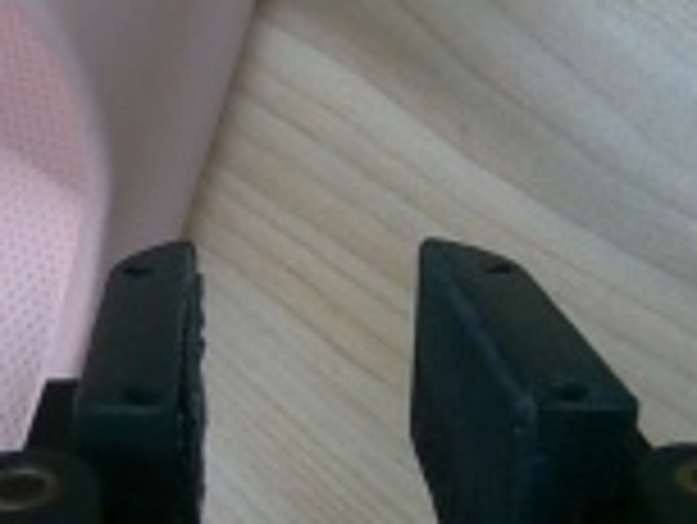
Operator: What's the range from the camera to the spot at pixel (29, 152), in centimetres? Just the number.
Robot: 16.6
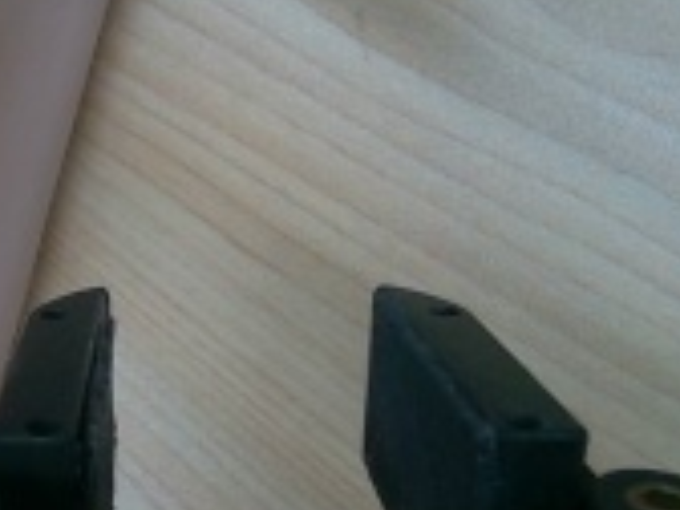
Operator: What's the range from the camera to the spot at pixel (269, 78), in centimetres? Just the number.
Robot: 16.9
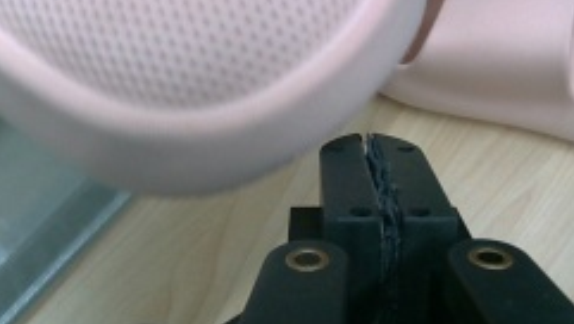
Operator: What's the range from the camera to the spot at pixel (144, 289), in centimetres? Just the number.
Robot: 30.5
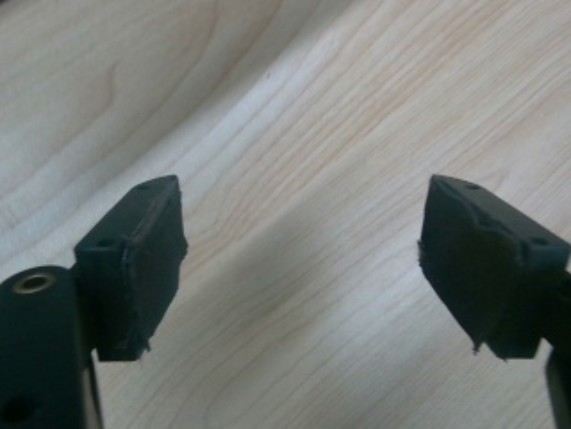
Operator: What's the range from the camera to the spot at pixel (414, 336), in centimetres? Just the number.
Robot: 14.8
